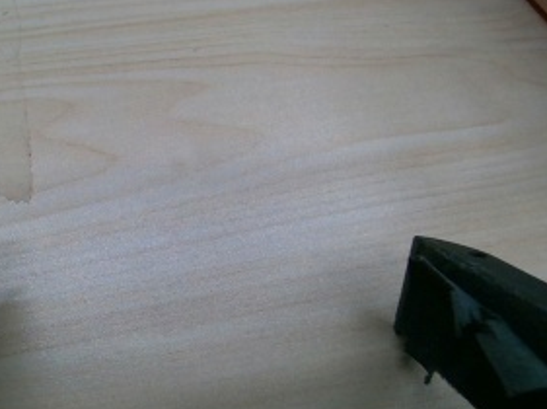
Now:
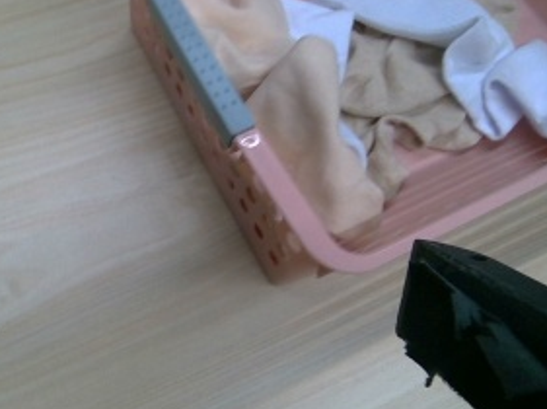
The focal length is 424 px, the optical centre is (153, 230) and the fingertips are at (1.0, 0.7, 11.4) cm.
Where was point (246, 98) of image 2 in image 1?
out of view
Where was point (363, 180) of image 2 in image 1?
out of view
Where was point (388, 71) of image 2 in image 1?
out of view
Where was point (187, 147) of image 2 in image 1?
[519, 7]
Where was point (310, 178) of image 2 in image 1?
out of view
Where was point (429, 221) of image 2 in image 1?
out of view
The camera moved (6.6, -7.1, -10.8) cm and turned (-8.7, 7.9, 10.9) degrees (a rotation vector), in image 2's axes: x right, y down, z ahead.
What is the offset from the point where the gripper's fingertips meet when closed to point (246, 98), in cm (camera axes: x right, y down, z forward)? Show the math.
Same point in image 1: out of view, so can't triangulate
Estimated depth ≈ 21.3 cm
Right of the camera = (x - centre x) * depth / focal length = (246 - 153) * 21.3 / 424 = 4.7 cm
Down from the camera = (y - centre y) * depth / focal length = (98 - 230) * 21.3 / 424 = -6.6 cm
Offset = (right, down, depth) - fingertips = (4.7, -6.6, 21.3) - (1.0, 0.7, 11.4) = (3.7, -7.3, 9.9) cm
Is that point where the fingertips would close? no
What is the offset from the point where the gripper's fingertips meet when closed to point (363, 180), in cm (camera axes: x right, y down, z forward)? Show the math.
Same point in image 1: out of view, so can't triangulate
Estimated depth ≈ 18.6 cm
Right of the camera = (x - centre x) * depth / focal length = (363 - 153) * 18.6 / 424 = 9.2 cm
Down from the camera = (y - centre y) * depth / focal length = (180 - 230) * 18.6 / 424 = -2.2 cm
Offset = (right, down, depth) - fingertips = (9.2, -2.2, 18.6) - (1.0, 0.7, 11.4) = (8.2, -2.9, 7.2) cm
Is that point where the fingertips would close? no
